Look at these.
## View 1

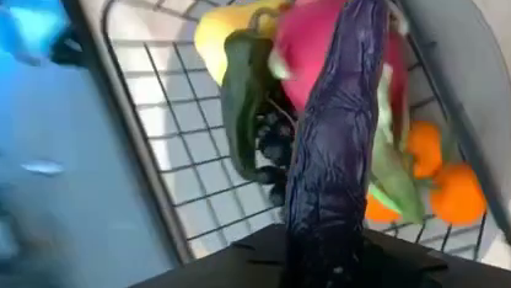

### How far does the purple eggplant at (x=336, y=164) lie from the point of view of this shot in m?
0.084 metres

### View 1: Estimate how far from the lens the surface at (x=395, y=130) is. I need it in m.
0.253 metres

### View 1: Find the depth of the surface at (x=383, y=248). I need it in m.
0.076 metres

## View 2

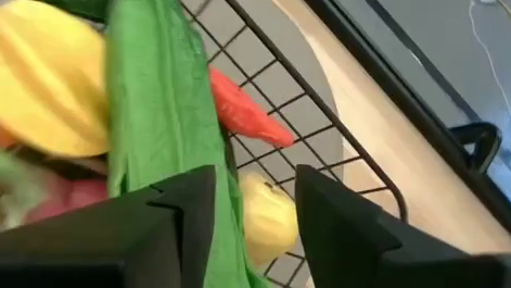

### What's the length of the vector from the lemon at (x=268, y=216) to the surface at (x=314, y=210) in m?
0.154 metres

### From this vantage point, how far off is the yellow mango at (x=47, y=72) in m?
0.177 metres

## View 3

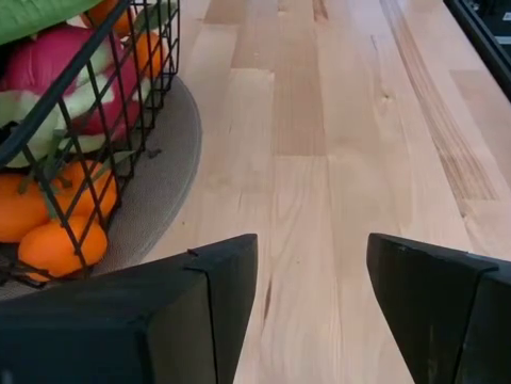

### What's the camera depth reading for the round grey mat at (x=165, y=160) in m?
0.303 metres

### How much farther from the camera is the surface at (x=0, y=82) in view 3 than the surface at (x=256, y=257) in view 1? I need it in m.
0.174 metres

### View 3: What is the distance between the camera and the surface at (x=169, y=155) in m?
0.307 metres

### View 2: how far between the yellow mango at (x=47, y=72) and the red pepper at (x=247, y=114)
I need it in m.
0.119 metres

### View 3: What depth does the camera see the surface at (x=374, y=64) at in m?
0.407 metres

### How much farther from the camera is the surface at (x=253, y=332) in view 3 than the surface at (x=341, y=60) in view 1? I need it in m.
0.116 metres

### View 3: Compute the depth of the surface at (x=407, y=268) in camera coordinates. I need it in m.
0.083 metres

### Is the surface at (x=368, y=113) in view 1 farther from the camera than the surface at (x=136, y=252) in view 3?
No

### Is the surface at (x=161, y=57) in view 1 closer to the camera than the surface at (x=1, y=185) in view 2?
No

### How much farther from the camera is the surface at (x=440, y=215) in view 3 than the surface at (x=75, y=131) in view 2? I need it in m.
0.069 metres

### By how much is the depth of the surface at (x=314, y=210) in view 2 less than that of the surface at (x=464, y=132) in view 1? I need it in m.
0.186 metres

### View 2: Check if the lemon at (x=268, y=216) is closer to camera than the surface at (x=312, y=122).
Yes

